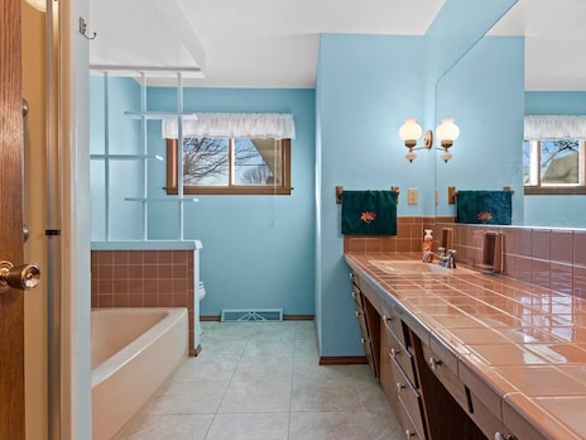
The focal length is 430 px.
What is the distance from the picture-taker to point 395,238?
9.98 feet

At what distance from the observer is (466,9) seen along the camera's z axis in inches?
89.7

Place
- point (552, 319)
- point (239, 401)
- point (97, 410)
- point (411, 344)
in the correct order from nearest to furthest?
point (552, 319), point (411, 344), point (97, 410), point (239, 401)

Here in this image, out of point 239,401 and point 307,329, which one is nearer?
point 239,401

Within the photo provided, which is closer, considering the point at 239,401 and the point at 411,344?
the point at 411,344

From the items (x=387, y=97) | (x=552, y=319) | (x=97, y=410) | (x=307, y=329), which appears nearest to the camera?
(x=552, y=319)

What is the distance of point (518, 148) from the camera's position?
5.74ft

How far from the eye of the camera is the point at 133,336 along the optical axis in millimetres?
3150

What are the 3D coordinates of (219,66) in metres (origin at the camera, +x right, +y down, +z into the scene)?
(-0.64, -1.35, 3.86)

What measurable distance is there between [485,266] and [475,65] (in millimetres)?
1057

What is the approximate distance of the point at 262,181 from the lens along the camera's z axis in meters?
4.53

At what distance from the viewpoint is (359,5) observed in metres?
2.63

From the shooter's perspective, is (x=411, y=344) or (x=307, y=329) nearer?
(x=411, y=344)

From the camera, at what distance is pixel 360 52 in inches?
119

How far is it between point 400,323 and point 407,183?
178 centimetres

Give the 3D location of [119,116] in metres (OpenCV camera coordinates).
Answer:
(-1.50, -0.90, 3.93)

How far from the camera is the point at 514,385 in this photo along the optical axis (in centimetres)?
69

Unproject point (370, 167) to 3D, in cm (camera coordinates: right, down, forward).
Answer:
(56, -38, 305)

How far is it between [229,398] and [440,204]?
1.75m

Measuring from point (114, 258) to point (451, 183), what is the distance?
2.41 metres

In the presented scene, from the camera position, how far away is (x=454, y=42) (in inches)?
97.1

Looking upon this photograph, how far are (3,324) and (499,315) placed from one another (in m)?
1.22

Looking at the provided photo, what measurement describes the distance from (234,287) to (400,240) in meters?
2.06
